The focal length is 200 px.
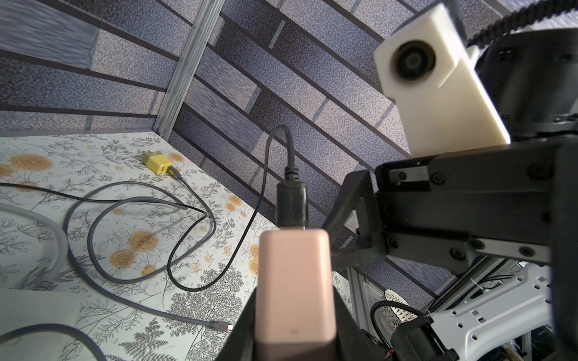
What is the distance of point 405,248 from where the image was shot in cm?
15.1

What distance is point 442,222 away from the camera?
0.136 metres

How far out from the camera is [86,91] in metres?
0.424

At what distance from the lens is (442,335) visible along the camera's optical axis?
30.0 cm

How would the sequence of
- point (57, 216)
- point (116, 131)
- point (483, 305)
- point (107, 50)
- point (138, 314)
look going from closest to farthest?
point (138, 314), point (57, 216), point (483, 305), point (107, 50), point (116, 131)

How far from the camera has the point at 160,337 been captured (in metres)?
0.065

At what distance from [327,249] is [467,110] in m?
0.113

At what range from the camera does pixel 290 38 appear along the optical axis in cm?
54.1

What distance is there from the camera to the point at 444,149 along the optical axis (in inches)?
5.20

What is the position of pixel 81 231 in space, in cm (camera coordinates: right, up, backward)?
(-29.0, -6.7, -27.9)

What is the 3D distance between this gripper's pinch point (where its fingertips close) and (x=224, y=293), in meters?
0.291

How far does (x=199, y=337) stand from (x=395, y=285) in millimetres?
603

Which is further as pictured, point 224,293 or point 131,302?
point 224,293

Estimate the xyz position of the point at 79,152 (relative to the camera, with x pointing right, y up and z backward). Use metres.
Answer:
(-0.397, 0.047, -0.378)

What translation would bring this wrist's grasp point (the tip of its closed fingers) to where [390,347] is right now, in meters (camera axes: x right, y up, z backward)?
(0.039, -0.013, 0.014)

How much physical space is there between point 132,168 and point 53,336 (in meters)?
0.307

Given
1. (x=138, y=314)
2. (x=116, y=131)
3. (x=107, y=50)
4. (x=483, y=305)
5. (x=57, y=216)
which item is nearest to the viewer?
(x=138, y=314)

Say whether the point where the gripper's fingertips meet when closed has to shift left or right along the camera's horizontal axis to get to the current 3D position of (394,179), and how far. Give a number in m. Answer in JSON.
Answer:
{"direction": "right", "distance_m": 0.080}

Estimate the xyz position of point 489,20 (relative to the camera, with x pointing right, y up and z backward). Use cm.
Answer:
(44.0, 33.4, -45.3)

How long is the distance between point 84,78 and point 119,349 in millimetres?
470

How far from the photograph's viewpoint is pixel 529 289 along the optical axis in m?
0.295

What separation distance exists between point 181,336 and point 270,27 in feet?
2.101

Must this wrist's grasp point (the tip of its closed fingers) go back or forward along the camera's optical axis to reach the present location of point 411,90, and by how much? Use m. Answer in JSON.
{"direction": "forward", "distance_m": 0.017}

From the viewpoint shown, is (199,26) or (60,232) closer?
(60,232)

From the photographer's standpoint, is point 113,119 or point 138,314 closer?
point 138,314

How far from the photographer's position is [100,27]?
0.385m

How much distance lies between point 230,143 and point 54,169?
0.376 metres
